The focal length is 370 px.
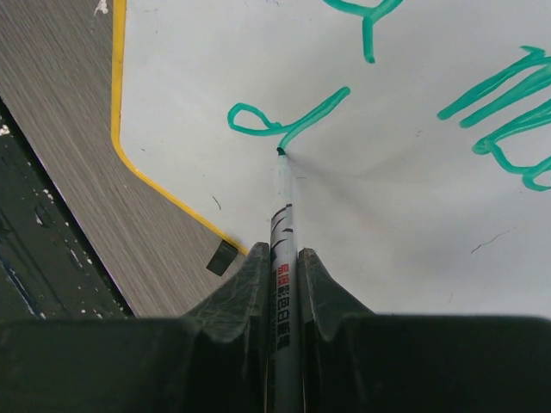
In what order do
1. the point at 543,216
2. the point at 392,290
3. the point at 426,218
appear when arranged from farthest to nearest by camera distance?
the point at 392,290 > the point at 426,218 > the point at 543,216

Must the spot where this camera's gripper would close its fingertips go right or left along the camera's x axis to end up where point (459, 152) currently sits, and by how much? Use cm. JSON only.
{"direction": "right", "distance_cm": 6.3}

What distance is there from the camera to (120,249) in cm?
29.2

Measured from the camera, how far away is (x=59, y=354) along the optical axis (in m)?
0.03

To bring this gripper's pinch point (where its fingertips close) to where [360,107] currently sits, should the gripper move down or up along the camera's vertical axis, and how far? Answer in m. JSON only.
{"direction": "up", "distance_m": 0.058}

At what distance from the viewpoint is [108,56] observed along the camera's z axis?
276mm

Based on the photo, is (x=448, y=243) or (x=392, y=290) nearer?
(x=448, y=243)

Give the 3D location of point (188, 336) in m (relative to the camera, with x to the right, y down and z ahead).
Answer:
(-0.009, 0.014, 0.039)

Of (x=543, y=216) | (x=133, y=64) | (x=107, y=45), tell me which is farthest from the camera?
(x=107, y=45)

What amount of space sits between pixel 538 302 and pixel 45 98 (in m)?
0.34

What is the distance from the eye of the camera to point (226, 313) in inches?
3.29

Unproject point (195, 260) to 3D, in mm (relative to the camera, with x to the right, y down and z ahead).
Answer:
(-62, 42, 291)

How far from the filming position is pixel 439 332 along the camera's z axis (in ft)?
0.11

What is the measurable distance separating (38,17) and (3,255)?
0.18 meters

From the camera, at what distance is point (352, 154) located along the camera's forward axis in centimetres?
15.7

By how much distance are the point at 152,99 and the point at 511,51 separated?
0.16 meters

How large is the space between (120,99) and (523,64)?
0.19 meters

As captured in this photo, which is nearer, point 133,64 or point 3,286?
point 133,64

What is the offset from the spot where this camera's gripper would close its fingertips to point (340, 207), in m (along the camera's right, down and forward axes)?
(0.028, -0.020, 0.034)

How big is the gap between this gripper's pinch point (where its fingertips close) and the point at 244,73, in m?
0.08

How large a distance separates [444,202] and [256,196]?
0.327ft

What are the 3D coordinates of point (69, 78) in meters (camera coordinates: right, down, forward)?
(-0.150, -0.093, 0.279)

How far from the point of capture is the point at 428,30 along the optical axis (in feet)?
0.36

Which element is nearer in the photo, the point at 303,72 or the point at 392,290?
the point at 303,72

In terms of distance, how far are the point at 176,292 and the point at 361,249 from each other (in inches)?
6.44

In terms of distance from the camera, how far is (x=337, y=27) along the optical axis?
12.4 cm

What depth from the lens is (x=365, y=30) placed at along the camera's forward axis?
0.12 metres
